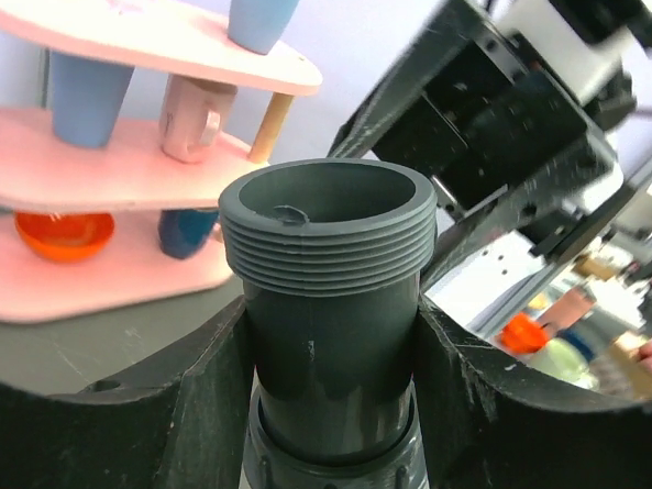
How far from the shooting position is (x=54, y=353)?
511 mm

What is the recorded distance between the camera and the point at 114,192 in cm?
47.5

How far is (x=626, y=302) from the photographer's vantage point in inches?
52.31

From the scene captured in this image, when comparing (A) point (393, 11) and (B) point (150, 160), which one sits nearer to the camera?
(B) point (150, 160)

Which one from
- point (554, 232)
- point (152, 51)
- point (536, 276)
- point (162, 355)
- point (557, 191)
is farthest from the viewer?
point (536, 276)

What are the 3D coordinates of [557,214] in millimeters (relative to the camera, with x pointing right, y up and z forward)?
(286, 36, 523)

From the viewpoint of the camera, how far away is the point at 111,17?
0.397m

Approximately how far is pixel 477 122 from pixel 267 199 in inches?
5.72

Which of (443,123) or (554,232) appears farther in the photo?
(554,232)

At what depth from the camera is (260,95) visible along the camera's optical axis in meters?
0.766

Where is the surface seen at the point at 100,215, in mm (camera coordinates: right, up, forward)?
(-311, 39, 594)

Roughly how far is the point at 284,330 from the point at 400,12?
2.191 feet

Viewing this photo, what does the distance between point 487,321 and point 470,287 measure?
0.342 meters

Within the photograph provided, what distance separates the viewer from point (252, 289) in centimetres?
11.4

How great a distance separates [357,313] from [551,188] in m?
0.151

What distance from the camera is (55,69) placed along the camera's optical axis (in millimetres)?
458

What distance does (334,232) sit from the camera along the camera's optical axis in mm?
96

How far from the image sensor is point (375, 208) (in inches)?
5.40

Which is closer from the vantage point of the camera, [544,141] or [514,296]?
[544,141]

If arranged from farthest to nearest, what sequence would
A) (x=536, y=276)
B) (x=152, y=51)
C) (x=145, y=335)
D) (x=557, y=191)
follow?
(x=536, y=276) → (x=145, y=335) → (x=152, y=51) → (x=557, y=191)

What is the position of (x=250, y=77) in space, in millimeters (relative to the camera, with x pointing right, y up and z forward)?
(-81, 178, 460)

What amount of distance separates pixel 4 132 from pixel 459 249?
505 millimetres
